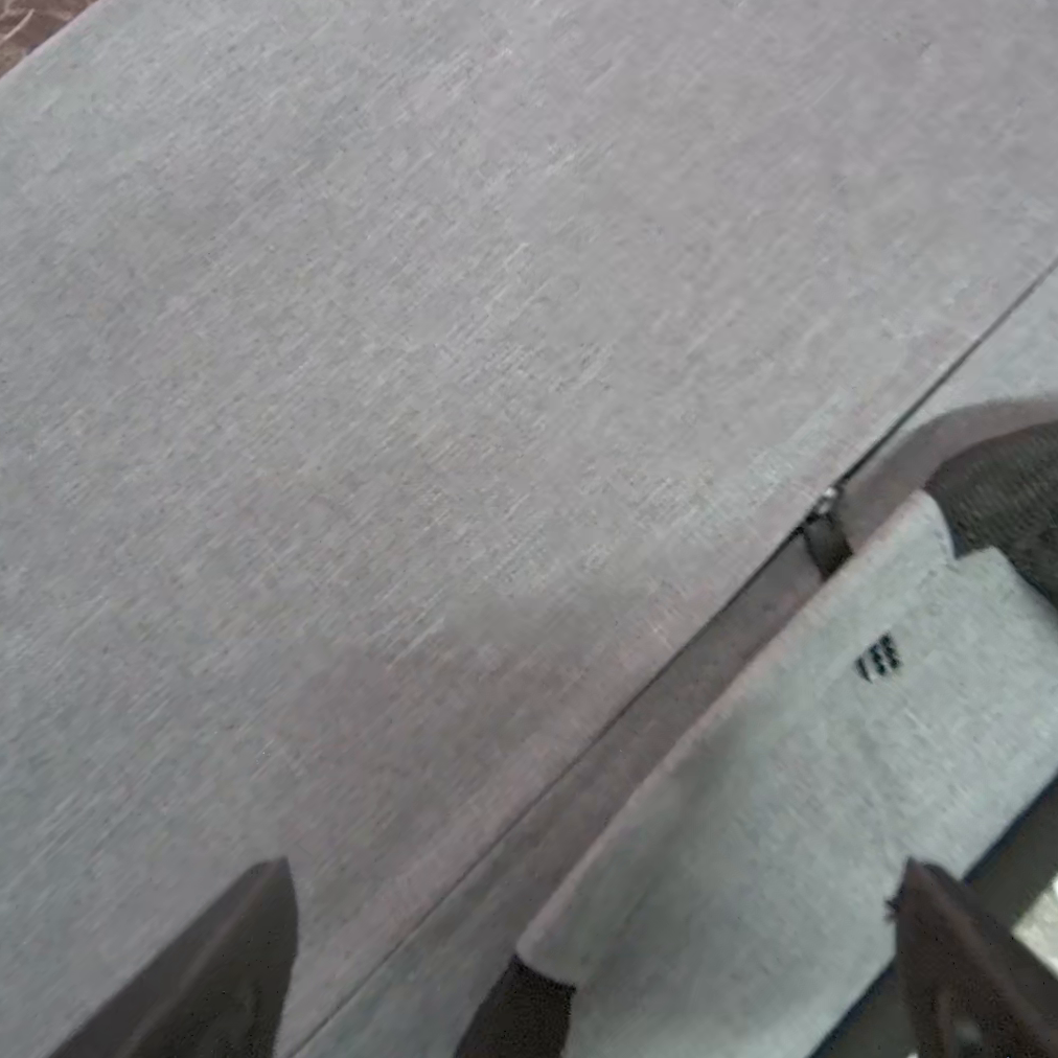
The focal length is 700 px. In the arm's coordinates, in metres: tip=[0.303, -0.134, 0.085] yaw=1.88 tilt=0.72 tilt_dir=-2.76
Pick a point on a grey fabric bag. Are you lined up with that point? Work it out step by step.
Grey fabric bag: at (220, 495)
Going straight down, the gripper lands at: (604, 843)
Offset right in the image ≈ -0.082 m
Offset up in the image ≈ 0.064 m
Image right, in the arm's axes = (cos(yaw), sin(yaw)) = (cos(1.88), sin(1.88)) = (-0.304, 0.953)
Image up, in the arm's axes = (-sin(yaw), cos(yaw)) = (-0.953, -0.304)
Move = offset right × image right + offset up × image up = -0.082 × (-0.304, 0.953) + 0.064 × (-0.953, -0.304) = (-0.036, -0.098) m
New position = tip + move = (0.303, -0.134) + (-0.036, -0.098) = (0.267, -0.232) m
Distance to move = √((-0.036)² + (-0.098)²) = 0.104 m
Lined up (within 0.02 m)? 0.104 ≥ 0.02, so no
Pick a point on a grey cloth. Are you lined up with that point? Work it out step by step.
Grey cloth: at (714, 930)
Going straight down, the gripper lands at: (604, 843)
Offset right in the image ≈ 0.021 m
Offset up in the image ≈ -0.016 m
Image right, in the arm's axes = (cos(yaw), sin(yaw)) = (cos(1.88), sin(1.88)) = (-0.304, 0.953)
Image up, in the arm's axes = (-sin(yaw), cos(yaw)) = (-0.953, -0.304)
Move = offset right × image right + offset up × image up = 0.021 × (-0.304, 0.953) + (-0.016) × (-0.953, -0.304) = (0.009, 0.025) m
New position = tip + move = (0.303, -0.134) + (0.009, 0.025) = (0.312, -0.109) m
Distance to move = √(0.009² + 0.025²) = 0.027 m
Lined up (within 0.02 m)? 0.027 ≥ 0.02, so no
